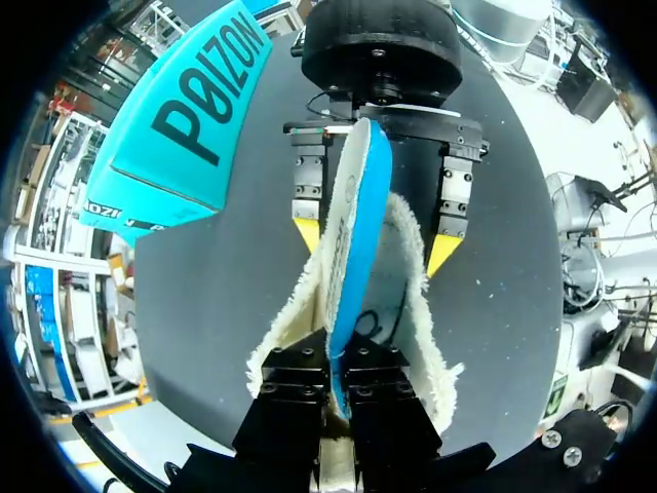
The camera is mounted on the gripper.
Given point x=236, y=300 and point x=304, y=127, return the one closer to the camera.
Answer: Point x=304, y=127 sits closer.
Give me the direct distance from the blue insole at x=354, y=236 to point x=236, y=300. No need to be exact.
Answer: It comes to 19 centimeters.
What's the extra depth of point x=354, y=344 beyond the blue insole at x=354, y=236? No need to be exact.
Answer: Point x=354, y=344 is farther by 2 centimeters.
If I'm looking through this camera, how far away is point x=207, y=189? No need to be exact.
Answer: Approximately 21 centimeters.
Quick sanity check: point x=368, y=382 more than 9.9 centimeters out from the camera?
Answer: No
